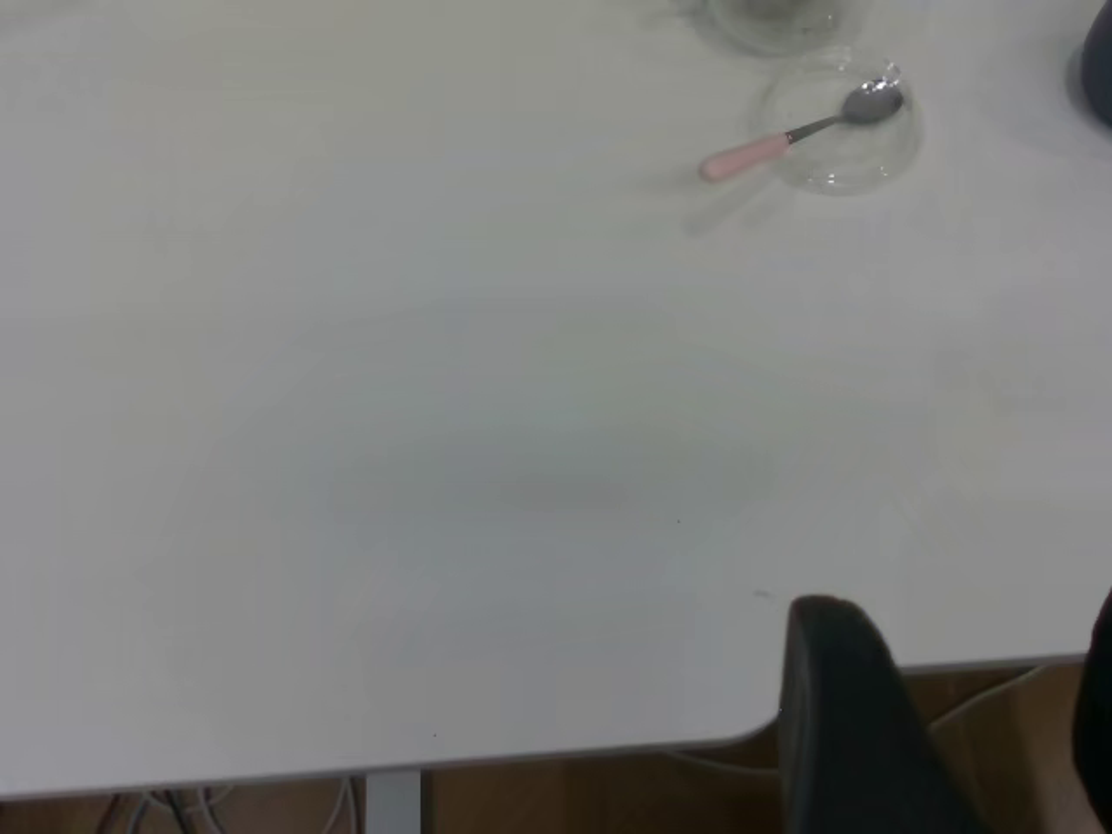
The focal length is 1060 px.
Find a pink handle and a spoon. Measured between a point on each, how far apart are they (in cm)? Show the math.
Pink handle: at (735, 160), depth ≈ 56.9 cm
Spoon: at (874, 103), depth ≈ 58.4 cm
Offset in the image plane ≈ 8.5 cm
Depth offset = 58.4 − 56.9 = 1.5 cm
Total distance = √(offset in the image plane² + depth offset²) = √(8.5² + 1.5²) = 8.6 cm
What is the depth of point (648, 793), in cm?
131.1
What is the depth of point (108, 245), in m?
0.56
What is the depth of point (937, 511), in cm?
48.9
